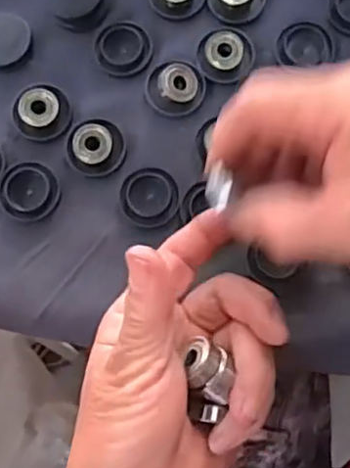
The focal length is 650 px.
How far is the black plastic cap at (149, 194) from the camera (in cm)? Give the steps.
Edge pixels: (149, 168), (149, 227)
Physical size ≈ 3.2 cm
Size in pixels = 227 - 168 = 59 px
Distance from the camera = focal length × physical size / size in pixels = 650 × 3.2 / 59 = 35.3 cm
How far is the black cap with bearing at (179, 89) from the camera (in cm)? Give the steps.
Edge pixels: (145, 89), (205, 89)
Physical size ≈ 3.4 cm
Size in pixels = 205 - 145 = 60 px
Distance from the camera = focal length × physical size / size in pixels = 650 × 3.4 / 60 = 36.8 cm
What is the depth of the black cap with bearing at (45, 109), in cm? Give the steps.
Edge pixels: (12, 113), (70, 113)
Physical size ≈ 3.3 cm
Size in pixels = 70 - 12 = 58 px
Distance from the camera = focal length × physical size / size in pixels = 650 × 3.3 / 58 = 37.0 cm
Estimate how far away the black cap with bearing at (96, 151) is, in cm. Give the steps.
Edge pixels: (66, 148), (125, 148)
Physical size ≈ 3.3 cm
Size in pixels = 125 - 66 = 59 px
Distance from the camera = focal length × physical size / size in pixels = 650 × 3.3 / 59 = 36.4 cm
